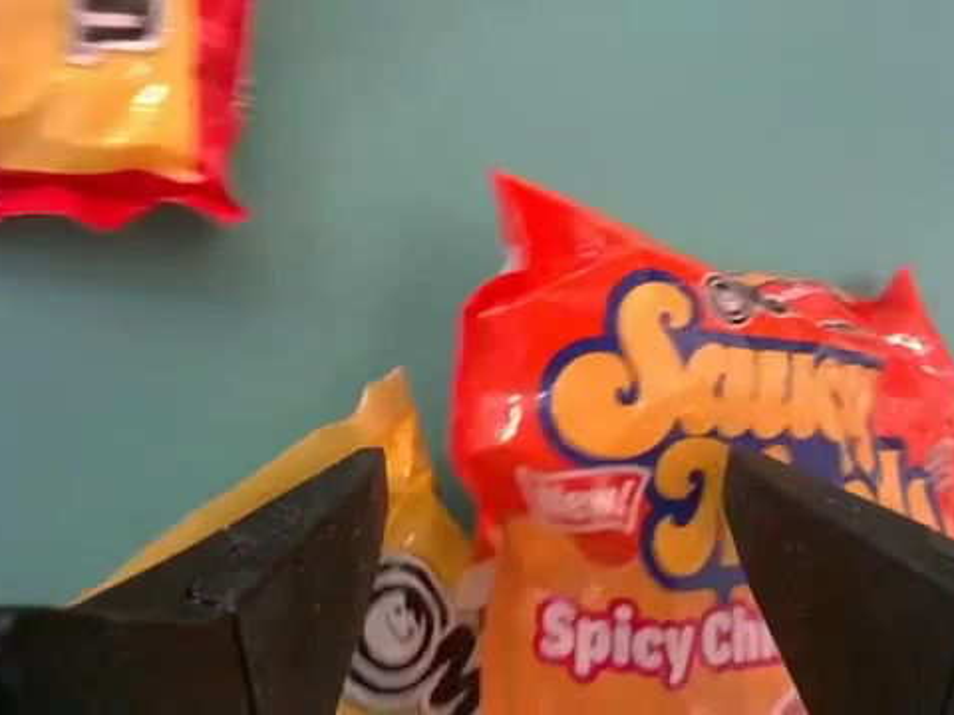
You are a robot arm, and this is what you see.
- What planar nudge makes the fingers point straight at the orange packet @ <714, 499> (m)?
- 0.026 m to the right; 0.003 m down.
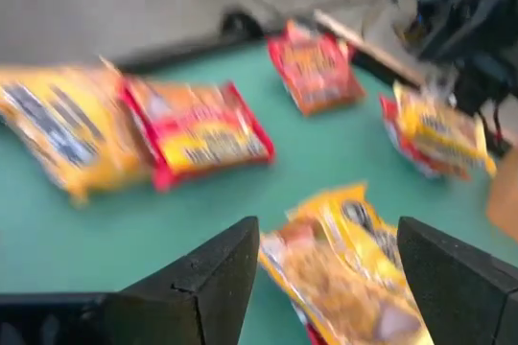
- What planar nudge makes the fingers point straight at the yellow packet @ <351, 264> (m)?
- 0.026 m to the right; 0.080 m down.
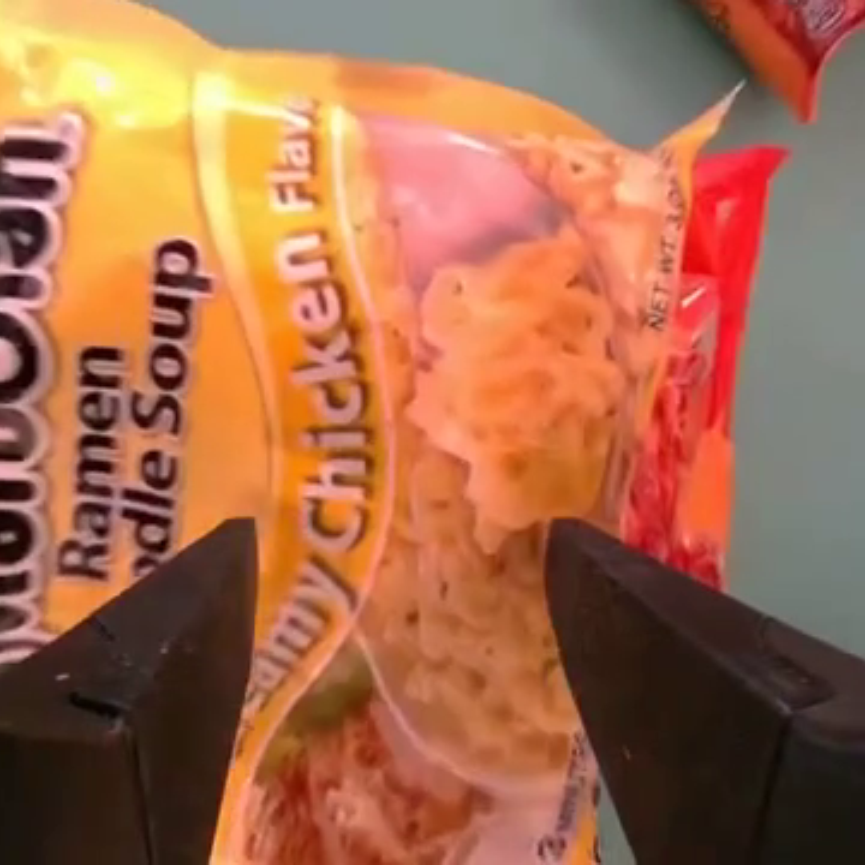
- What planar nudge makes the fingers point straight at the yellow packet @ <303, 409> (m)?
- 0.017 m to the left; 0.020 m up.
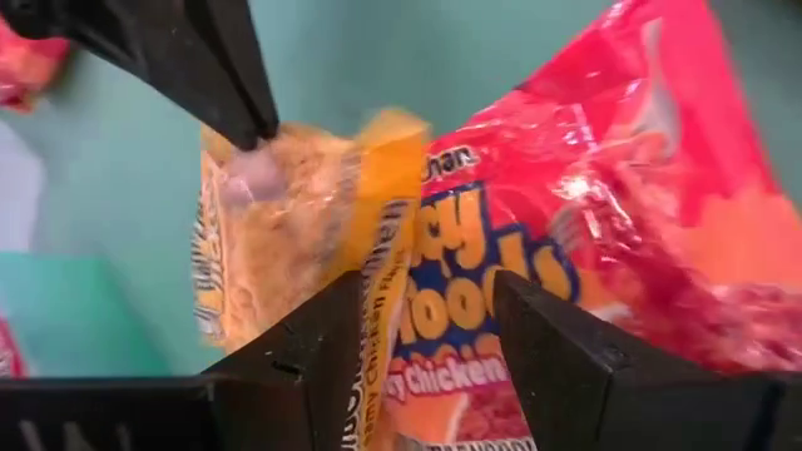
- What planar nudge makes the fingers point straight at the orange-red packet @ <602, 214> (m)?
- 0.039 m to the right; 0.023 m up.
